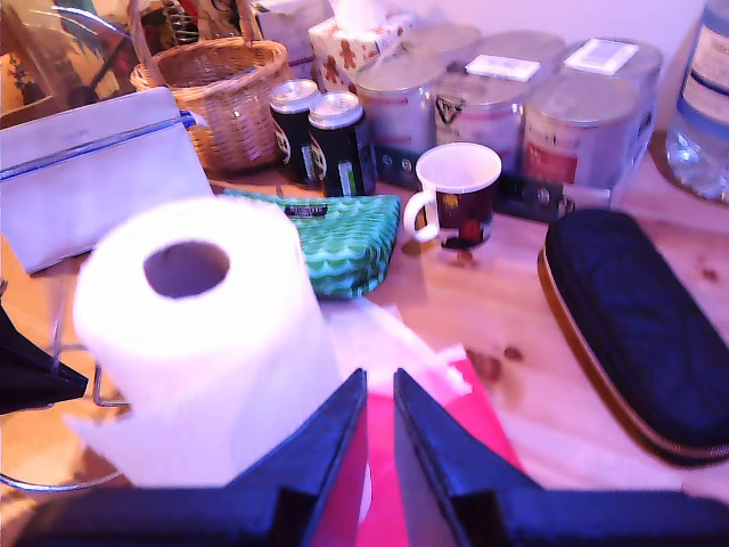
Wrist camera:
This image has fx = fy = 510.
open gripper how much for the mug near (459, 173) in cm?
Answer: 7.0
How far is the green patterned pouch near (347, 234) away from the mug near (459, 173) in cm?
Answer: 12.2
